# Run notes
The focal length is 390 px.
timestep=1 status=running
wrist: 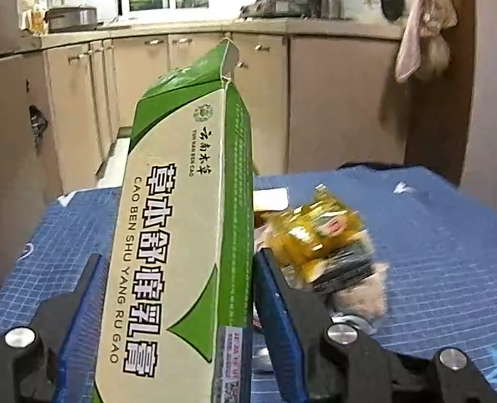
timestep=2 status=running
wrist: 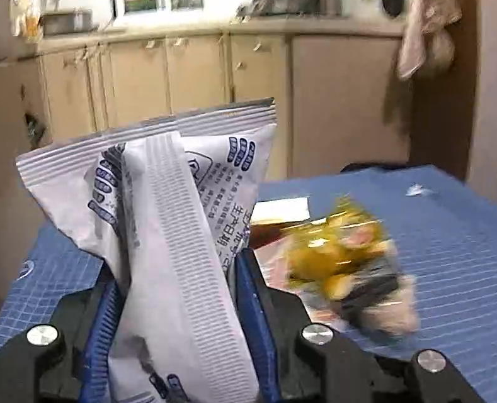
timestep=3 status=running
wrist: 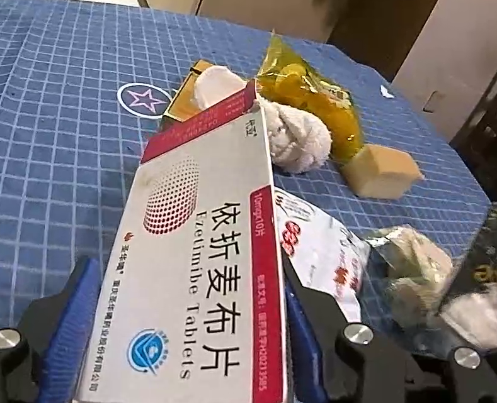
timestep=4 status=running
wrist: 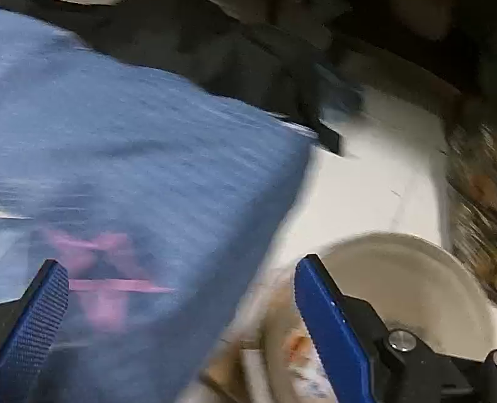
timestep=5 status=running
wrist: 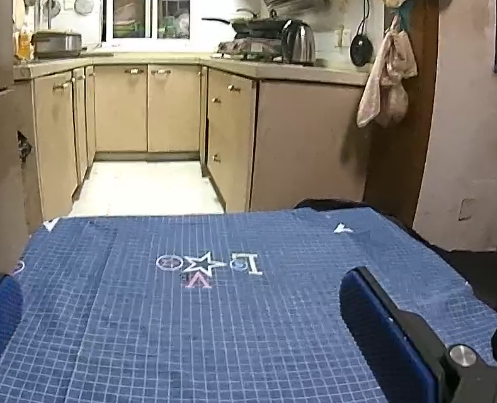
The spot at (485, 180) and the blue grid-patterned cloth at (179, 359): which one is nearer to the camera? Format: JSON {"value": "blue grid-patterned cloth at (179, 359)"}
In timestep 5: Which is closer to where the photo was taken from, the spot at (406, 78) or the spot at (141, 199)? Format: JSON {"value": "spot at (406, 78)"}
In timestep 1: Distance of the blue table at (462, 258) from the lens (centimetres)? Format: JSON {"value_cm": 45}
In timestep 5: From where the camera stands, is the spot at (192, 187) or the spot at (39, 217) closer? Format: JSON {"value": "spot at (39, 217)"}
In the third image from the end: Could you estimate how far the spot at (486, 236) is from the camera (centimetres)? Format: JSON {"value_cm": 15}
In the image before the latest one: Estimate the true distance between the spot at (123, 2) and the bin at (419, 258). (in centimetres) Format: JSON {"value_cm": 112}
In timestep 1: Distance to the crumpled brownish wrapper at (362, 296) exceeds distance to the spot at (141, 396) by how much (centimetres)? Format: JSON {"value_cm": 27}
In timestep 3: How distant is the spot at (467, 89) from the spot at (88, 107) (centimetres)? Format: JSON {"value_cm": 157}
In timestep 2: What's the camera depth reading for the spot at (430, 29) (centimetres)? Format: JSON {"value_cm": 103}
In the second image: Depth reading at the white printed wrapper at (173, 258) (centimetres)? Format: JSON {"value_cm": 9}
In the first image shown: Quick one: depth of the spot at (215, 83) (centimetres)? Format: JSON {"value_cm": 12}
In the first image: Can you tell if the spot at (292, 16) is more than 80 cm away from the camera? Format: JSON {"value": true}
